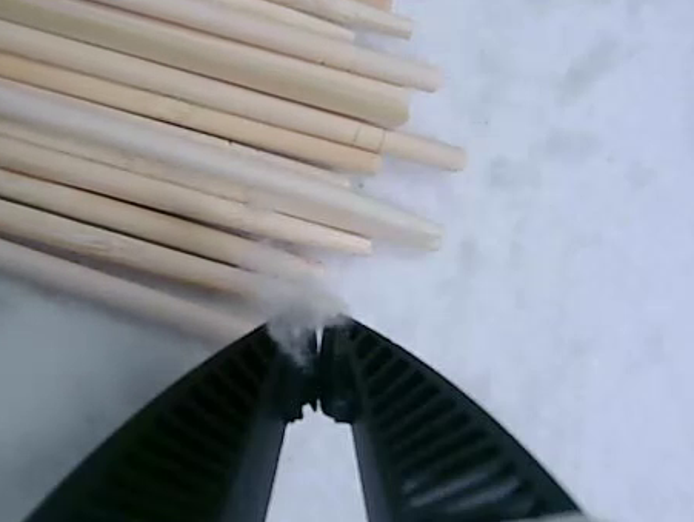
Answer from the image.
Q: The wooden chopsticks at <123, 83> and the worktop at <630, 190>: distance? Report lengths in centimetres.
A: Just about 11.9 centimetres.
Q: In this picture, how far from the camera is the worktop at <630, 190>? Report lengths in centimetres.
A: Somewhere near 17.0 centimetres.
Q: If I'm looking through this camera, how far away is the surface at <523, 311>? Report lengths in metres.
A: The surface at <523, 311> sits about 0.160 metres away.
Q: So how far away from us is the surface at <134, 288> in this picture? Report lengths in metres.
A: Approximately 0.140 metres.
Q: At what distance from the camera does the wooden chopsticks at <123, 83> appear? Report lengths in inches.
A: Around 5.7 inches.
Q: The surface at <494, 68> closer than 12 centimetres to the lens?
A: no
